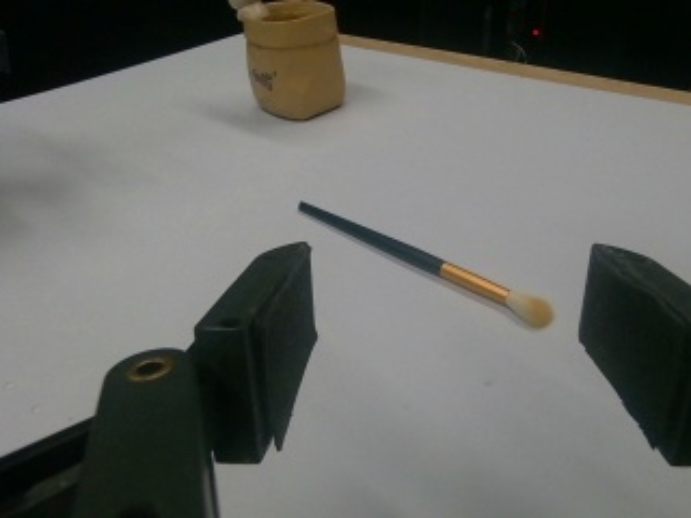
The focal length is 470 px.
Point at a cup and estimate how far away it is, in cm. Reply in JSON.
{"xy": [292, 31], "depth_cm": 34.5}
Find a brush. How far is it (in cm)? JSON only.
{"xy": [530, 307], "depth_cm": 20.3}
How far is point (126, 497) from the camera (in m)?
0.047
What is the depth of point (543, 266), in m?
0.234
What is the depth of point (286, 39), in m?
0.349
